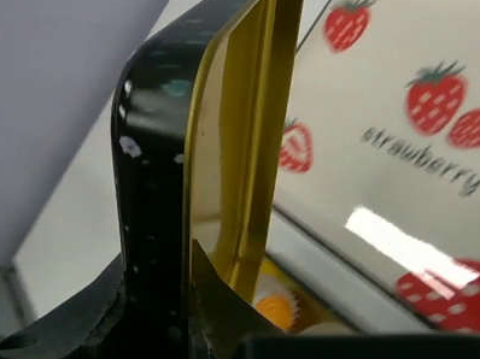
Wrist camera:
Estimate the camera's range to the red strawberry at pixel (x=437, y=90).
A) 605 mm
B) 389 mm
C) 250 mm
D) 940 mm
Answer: B)
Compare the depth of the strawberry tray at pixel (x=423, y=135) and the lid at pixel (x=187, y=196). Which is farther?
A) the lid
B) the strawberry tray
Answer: B)
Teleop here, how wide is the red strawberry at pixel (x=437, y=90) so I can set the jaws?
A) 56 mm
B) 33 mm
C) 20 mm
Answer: A)
